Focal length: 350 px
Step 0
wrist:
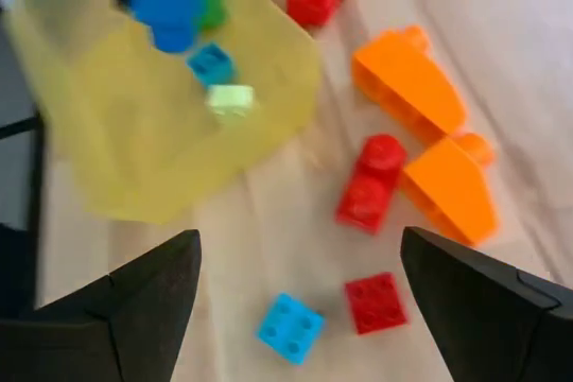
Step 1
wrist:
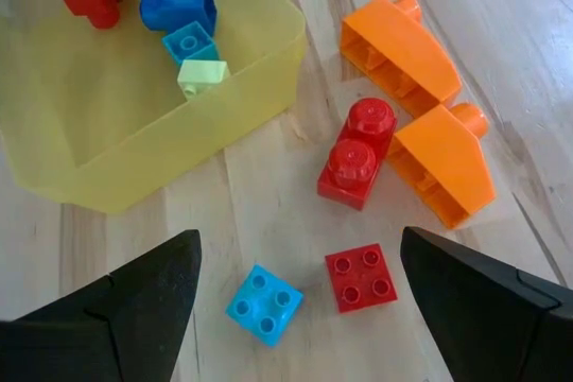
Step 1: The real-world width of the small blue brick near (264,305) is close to 3.2 centimeters.
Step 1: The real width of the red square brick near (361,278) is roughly 3.2 centimeters.
